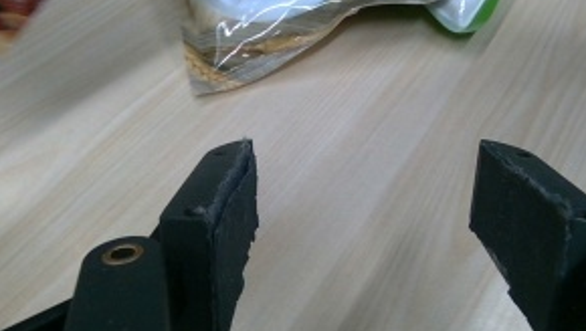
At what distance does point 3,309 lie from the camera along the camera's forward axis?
167 millimetres

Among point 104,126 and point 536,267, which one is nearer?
point 536,267

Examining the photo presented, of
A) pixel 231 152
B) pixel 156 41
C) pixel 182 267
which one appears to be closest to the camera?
pixel 182 267

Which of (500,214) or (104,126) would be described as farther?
(104,126)

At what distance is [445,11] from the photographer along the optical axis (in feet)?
0.732

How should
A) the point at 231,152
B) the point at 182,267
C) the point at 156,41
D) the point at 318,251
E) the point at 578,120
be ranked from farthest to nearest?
1. the point at 156,41
2. the point at 578,120
3. the point at 318,251
4. the point at 231,152
5. the point at 182,267

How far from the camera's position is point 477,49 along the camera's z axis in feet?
0.731

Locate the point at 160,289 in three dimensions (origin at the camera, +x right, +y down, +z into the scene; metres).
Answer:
(-0.018, 0.017, 0.062)

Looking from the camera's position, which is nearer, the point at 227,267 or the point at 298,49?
the point at 227,267

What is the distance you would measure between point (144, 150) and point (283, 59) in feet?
0.264

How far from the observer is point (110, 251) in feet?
0.234

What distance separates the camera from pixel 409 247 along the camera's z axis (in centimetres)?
16.8

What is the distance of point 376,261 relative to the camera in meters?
0.166

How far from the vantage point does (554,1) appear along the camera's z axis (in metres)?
0.241

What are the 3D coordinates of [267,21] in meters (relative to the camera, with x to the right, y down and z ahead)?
(-0.012, -0.073, 0.220)

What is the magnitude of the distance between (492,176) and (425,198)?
0.087 m

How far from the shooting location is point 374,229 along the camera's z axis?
0.566ft

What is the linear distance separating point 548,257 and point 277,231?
0.114 metres

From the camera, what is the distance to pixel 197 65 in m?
0.223

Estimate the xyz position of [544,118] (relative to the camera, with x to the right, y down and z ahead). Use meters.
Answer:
(0.119, -0.022, 0.196)

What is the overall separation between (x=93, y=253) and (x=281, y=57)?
16.8cm

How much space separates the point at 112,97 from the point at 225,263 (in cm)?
16.8

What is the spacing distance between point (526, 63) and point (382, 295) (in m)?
0.145
